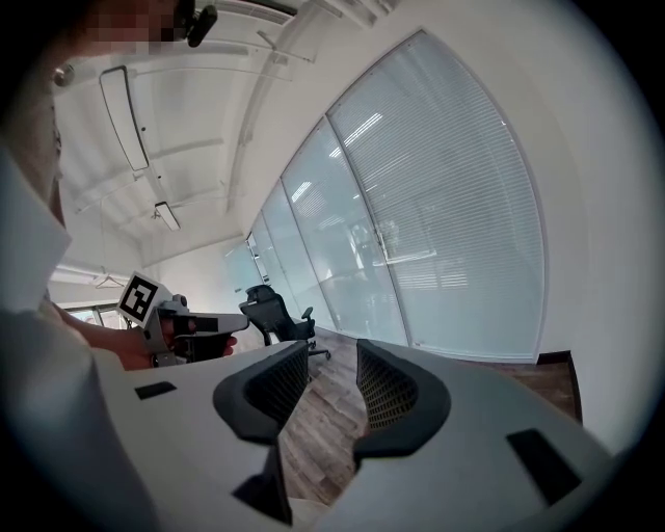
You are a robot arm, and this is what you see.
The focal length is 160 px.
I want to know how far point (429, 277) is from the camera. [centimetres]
Roughly 107.3 cm
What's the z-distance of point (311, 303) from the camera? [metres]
Roughly 2.618 m
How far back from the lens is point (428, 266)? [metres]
Roughly 1.058 m
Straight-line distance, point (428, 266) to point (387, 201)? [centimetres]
Roughly 58.9 cm
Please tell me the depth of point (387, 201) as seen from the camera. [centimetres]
Roughly 113.4 cm
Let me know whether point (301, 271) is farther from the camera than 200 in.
No
